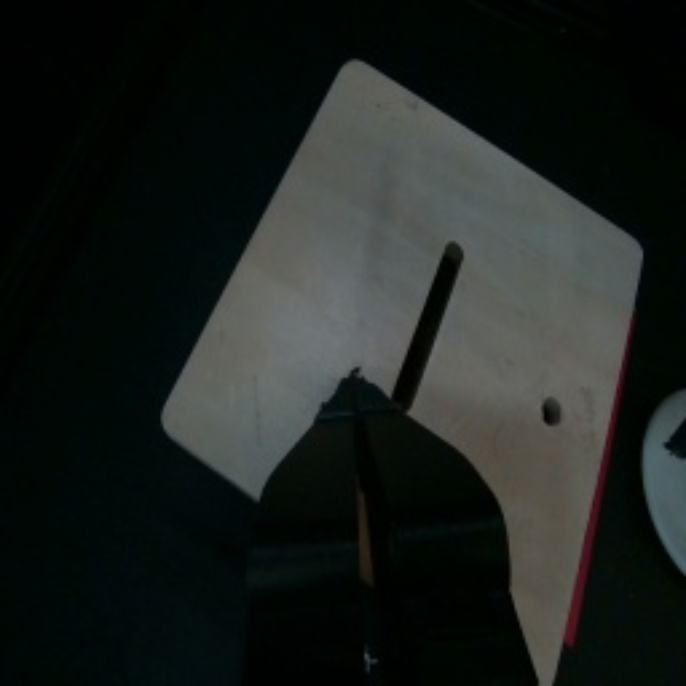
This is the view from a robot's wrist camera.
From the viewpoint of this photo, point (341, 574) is 7cm away.
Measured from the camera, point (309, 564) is 7cm away.
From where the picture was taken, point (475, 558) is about 7cm away.
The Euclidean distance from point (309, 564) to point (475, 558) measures 3cm.
